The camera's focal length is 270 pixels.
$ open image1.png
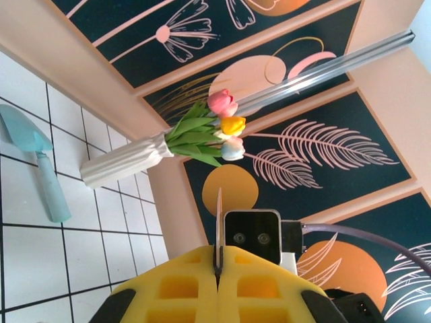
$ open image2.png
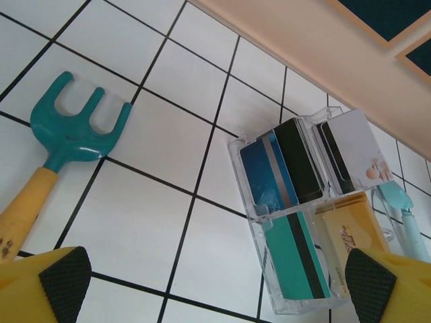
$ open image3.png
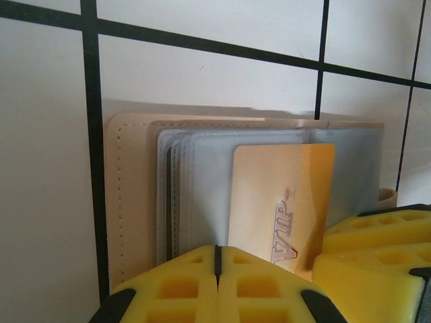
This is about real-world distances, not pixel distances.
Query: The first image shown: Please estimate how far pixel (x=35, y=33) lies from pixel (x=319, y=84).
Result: 0.783 meters
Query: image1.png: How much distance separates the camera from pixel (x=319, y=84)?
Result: It's 0.878 meters away.
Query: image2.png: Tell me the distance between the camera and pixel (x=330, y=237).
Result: About 0.277 meters.
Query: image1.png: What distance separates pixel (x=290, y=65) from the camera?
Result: About 0.807 meters.
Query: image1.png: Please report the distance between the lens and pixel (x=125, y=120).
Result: About 0.792 meters from the camera.
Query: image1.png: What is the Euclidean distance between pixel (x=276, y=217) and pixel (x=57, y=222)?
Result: About 0.357 meters, straight-line.
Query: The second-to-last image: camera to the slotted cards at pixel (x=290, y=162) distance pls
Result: The camera is 0.292 meters from the slotted cards at pixel (x=290, y=162).
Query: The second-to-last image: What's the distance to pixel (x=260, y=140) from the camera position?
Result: 0.317 meters or so.
